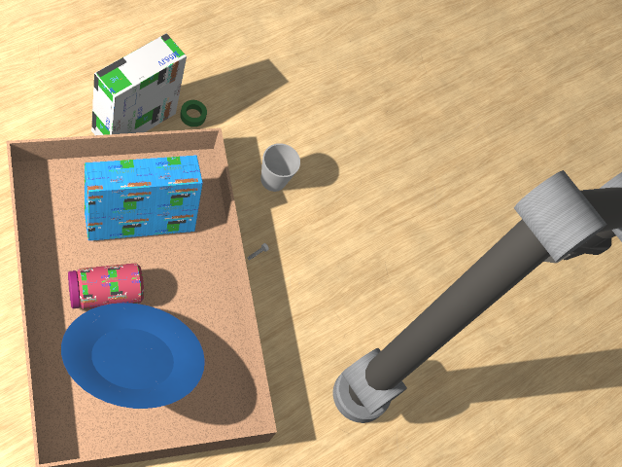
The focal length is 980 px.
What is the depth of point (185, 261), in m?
1.86
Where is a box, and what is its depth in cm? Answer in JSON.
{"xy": [142, 197], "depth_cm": 174.4}
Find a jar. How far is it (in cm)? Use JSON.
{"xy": [106, 285], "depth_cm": 172.9}
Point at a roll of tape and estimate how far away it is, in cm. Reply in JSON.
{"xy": [190, 120], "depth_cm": 196.8}
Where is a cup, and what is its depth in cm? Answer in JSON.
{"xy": [279, 165], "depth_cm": 197.1}
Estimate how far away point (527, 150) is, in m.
2.15
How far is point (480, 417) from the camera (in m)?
1.86
